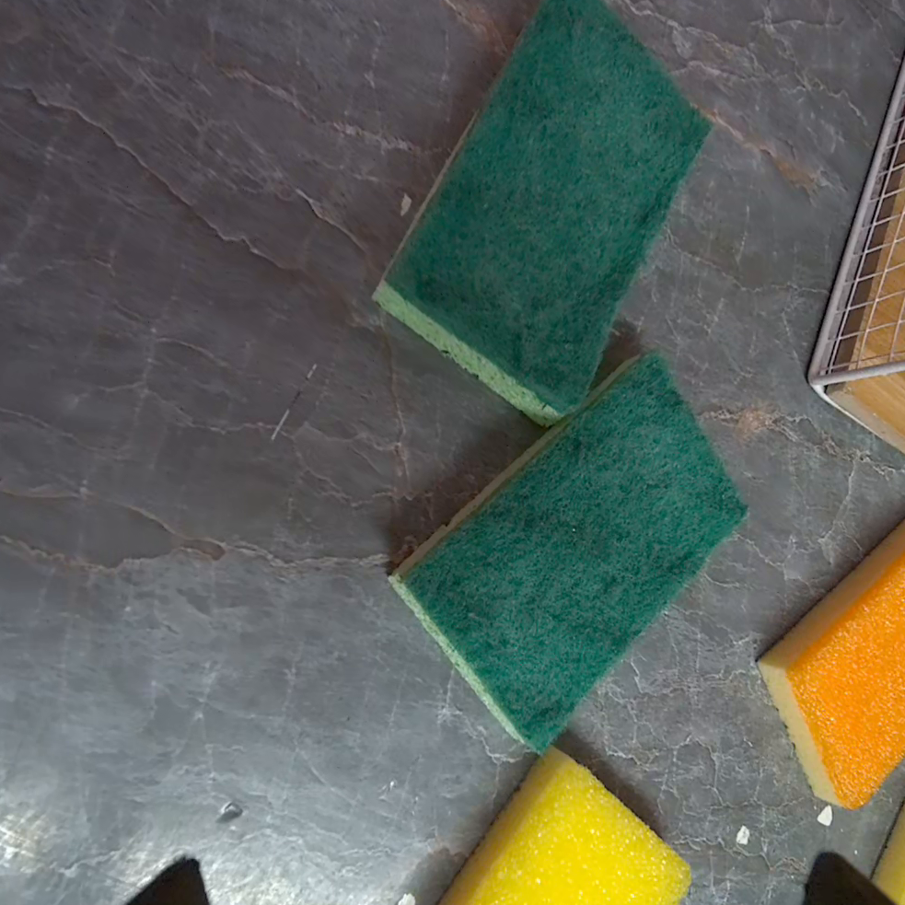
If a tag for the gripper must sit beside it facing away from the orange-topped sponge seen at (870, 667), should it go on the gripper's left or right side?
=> left
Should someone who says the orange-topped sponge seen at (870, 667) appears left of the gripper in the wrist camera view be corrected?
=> yes
